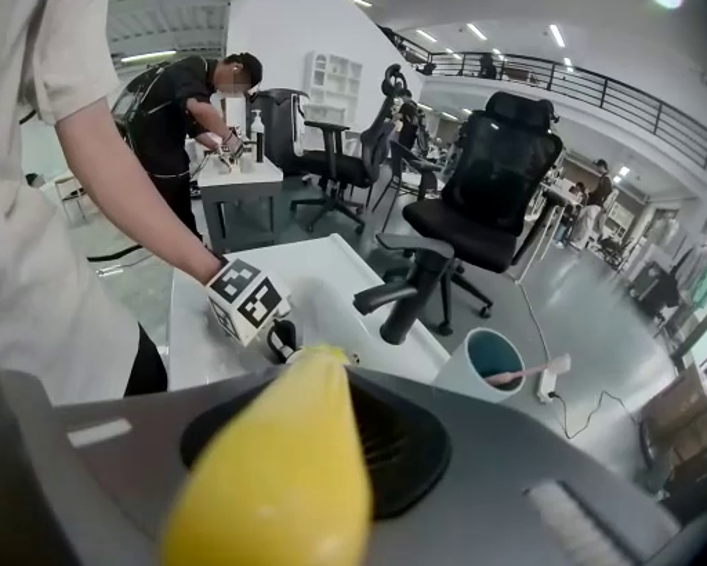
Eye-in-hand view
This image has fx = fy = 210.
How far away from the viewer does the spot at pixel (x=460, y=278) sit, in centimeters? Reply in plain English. The distance from the camera to the spot at pixel (x=460, y=278) is 114.8cm.
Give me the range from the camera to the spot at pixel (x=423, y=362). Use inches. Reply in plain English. Along the camera's viewing axis, the spot at pixel (x=423, y=362) is 12.8in out.
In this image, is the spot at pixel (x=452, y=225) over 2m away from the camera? Nope
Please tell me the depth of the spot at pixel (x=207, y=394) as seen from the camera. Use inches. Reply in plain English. From the lens, the spot at pixel (x=207, y=394) is about 2.4in away.
